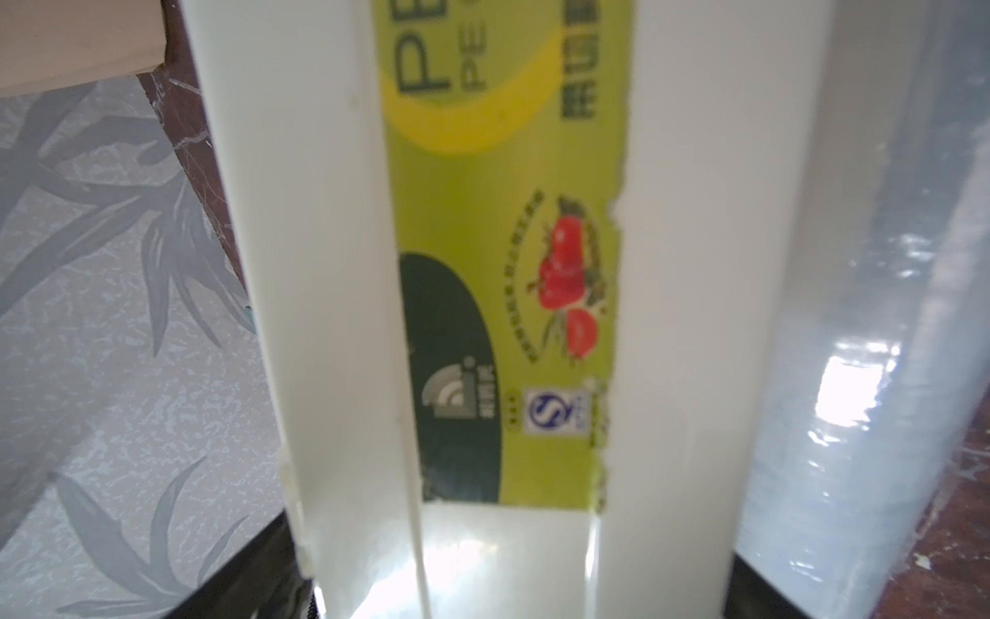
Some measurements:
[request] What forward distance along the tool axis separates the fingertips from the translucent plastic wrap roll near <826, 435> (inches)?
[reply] 0.9 in
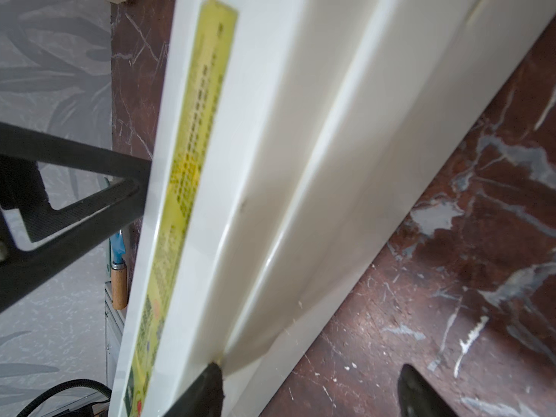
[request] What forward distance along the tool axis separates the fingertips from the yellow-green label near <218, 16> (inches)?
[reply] 0.7 in
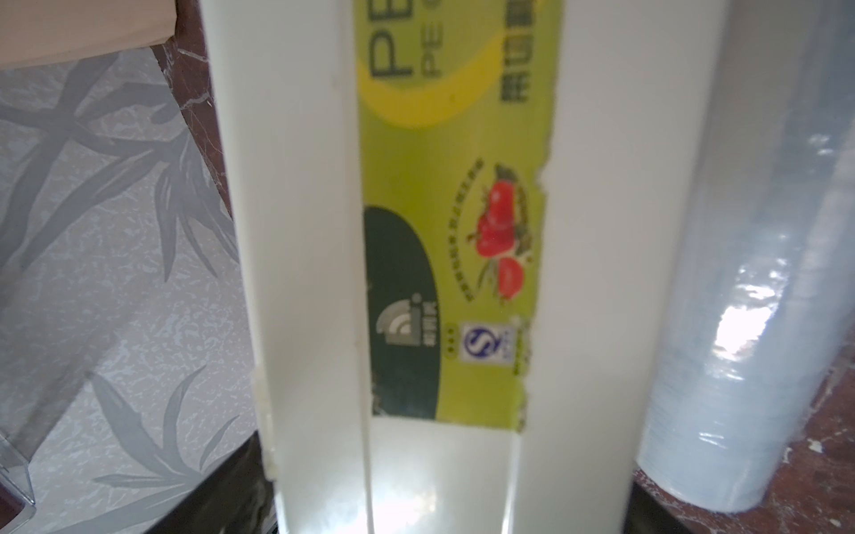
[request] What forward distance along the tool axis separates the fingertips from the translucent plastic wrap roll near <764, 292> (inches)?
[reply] 1.2 in
